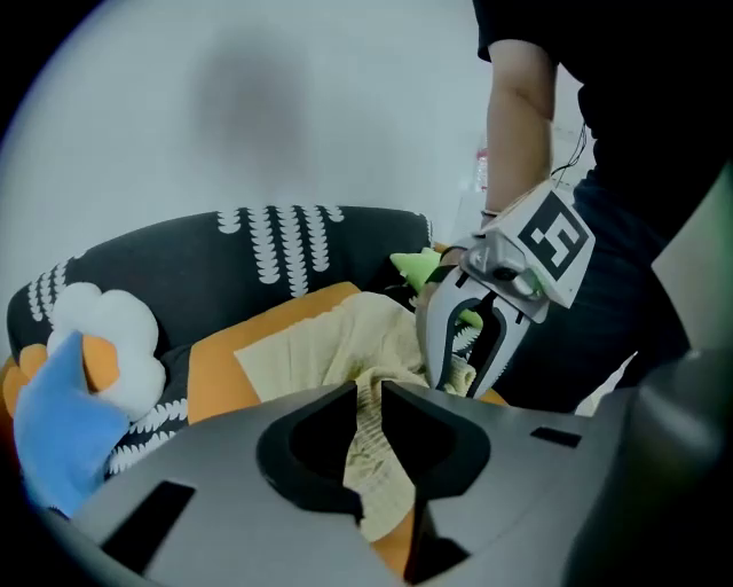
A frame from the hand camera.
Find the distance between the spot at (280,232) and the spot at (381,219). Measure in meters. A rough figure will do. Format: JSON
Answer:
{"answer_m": 0.32}
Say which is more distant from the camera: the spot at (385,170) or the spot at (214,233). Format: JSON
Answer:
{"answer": "spot at (385,170)"}
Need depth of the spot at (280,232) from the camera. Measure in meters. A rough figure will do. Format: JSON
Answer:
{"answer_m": 0.37}
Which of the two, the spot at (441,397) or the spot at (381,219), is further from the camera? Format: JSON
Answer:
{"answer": "spot at (381,219)"}
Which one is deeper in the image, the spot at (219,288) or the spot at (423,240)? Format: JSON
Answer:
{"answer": "spot at (423,240)"}
